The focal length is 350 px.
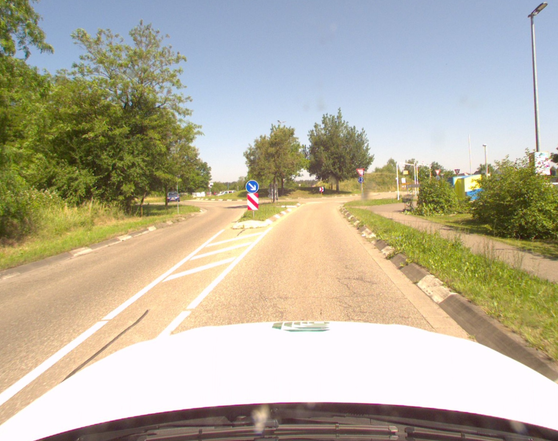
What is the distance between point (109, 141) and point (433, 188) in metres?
19.9

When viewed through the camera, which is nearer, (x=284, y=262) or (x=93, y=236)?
(x=284, y=262)

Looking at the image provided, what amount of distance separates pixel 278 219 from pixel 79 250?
937 cm

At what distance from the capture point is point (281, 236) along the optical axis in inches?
449

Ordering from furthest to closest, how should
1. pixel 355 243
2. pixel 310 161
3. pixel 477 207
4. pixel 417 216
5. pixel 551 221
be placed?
pixel 310 161 → pixel 417 216 → pixel 477 207 → pixel 551 221 → pixel 355 243

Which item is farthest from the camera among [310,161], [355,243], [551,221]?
[310,161]

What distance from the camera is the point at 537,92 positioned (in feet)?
40.7

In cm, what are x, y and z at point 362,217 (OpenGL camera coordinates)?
(379, 17, -1580)

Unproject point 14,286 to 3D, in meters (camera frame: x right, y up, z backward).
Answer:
(-4.78, -1.15, -6.81)

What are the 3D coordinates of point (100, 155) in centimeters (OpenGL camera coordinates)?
(-1035, 379, -2091)

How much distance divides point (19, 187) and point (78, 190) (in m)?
10.2

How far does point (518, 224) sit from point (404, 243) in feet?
20.0

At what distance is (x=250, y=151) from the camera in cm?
3074

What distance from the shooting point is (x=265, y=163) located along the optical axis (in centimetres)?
2871

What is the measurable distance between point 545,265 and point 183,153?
94.2 feet

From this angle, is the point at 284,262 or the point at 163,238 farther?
the point at 163,238

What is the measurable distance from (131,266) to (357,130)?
42.2 m

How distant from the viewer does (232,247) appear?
950 cm

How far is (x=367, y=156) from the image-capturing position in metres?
45.6

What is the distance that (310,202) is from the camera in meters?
36.8

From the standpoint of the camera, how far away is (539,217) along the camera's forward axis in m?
10.9

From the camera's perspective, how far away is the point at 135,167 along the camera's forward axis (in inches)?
831

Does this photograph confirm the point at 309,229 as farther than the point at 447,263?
Yes
